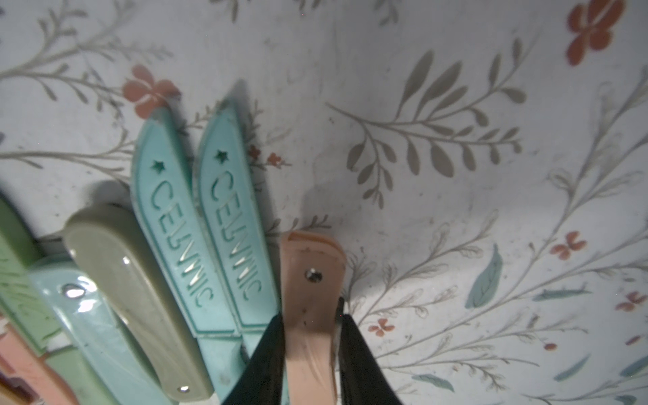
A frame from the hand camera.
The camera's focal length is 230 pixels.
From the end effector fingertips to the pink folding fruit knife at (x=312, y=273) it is 3 centimeters.
